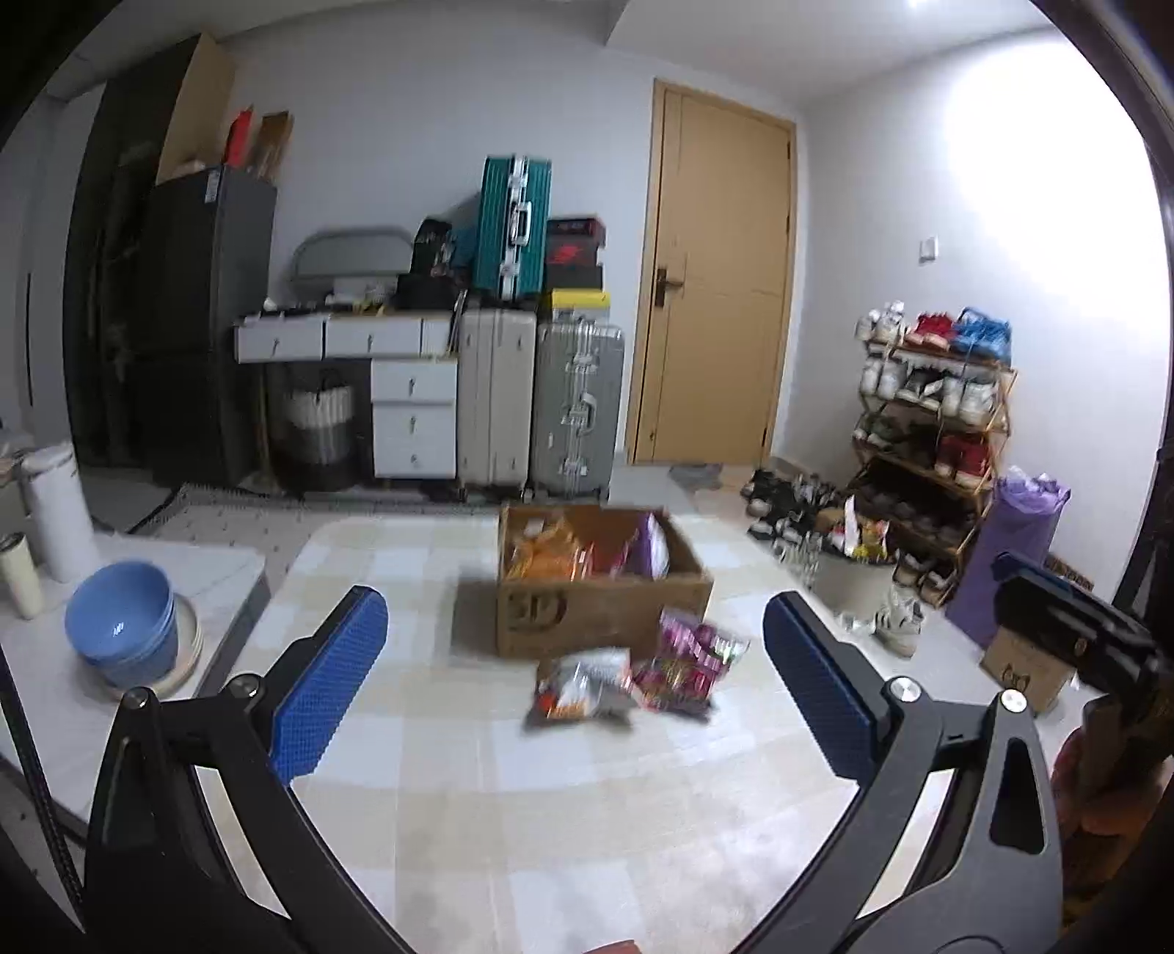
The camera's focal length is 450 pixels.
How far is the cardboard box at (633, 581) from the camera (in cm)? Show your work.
Physical size ~ 23.5 cm
Opposite edges: (498, 581), (712, 581)
Size in pixels = 712 - 498 = 214 px
Depth = focal length * physical size / size in pixels = 450 * 23.5 / 214 = 49.4 cm
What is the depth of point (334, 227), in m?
2.037
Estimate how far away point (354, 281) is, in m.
2.040
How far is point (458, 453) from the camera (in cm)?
222.7
